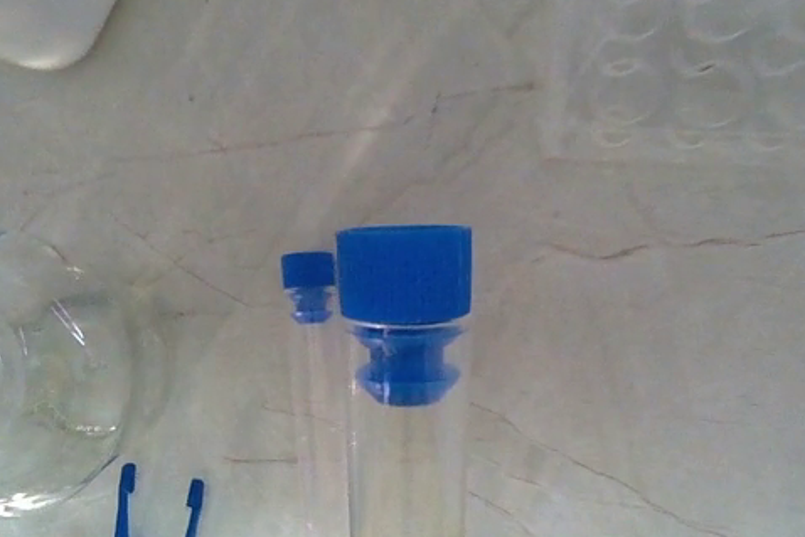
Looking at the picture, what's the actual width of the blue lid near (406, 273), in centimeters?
Roughly 1 cm.
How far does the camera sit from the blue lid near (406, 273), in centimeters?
Roughly 7 cm.
